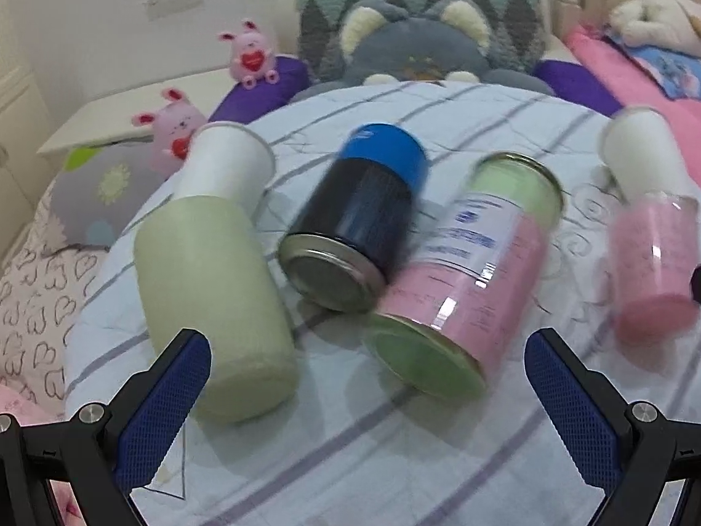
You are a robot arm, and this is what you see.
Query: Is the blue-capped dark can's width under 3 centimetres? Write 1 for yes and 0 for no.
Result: 0
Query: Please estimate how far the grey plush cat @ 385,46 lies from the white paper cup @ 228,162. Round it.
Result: 67 centimetres
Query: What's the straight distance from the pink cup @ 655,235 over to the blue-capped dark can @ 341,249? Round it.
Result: 17 centimetres
